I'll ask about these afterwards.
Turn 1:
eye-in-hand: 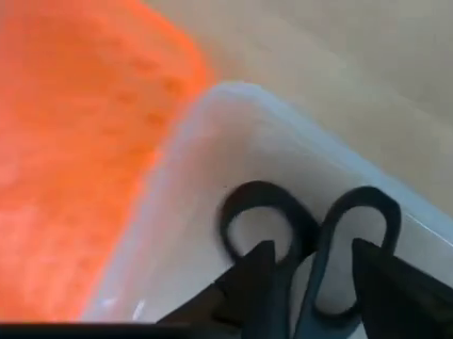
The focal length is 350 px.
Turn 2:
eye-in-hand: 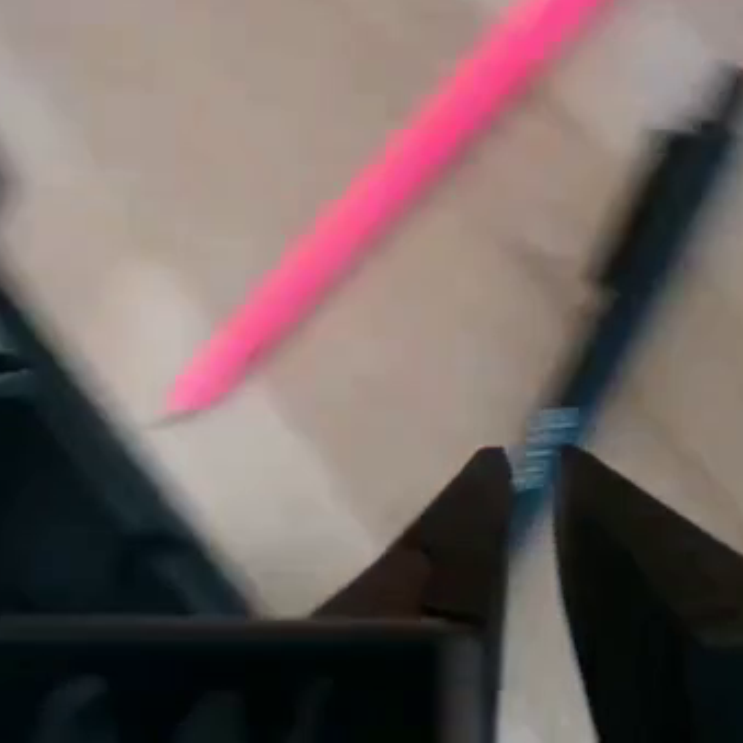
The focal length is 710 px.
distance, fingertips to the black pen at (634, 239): 4.4 centimetres
